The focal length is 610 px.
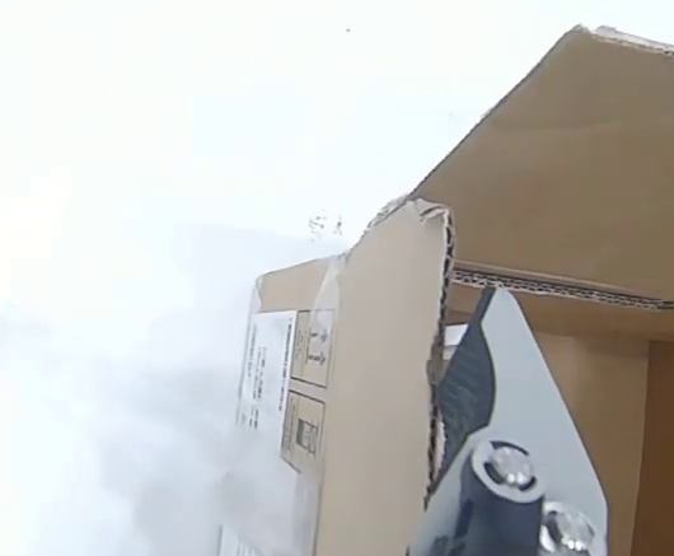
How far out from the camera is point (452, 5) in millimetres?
469

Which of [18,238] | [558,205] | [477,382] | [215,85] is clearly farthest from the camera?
[215,85]

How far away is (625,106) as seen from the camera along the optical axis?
0.178 meters

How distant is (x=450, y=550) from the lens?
3.14 inches

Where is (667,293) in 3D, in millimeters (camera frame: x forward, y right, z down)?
(295, 136, 6)

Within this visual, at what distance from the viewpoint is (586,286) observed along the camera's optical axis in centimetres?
27.8

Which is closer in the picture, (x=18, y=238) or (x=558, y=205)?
(x=558, y=205)

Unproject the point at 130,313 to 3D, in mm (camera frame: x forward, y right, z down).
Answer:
(369, -127, 23)

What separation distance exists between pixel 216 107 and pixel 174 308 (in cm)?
13.6

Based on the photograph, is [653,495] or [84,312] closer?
[84,312]

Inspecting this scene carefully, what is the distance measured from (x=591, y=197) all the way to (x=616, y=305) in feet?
0.375

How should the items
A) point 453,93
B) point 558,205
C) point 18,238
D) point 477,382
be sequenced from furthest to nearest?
point 453,93
point 18,238
point 558,205
point 477,382

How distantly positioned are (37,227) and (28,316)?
2.21 inches

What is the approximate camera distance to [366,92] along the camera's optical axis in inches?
17.31

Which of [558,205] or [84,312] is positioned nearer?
[558,205]

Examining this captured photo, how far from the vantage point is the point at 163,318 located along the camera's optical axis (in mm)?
377

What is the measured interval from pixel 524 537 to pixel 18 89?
0.377 m

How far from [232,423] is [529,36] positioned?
0.355 m

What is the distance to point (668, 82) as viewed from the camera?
0.171 meters

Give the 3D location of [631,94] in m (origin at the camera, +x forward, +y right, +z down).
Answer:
(0.174, 0.073, -0.047)

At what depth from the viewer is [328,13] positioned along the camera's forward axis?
0.432 m

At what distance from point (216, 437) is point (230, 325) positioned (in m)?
0.072

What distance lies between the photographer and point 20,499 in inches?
13.28
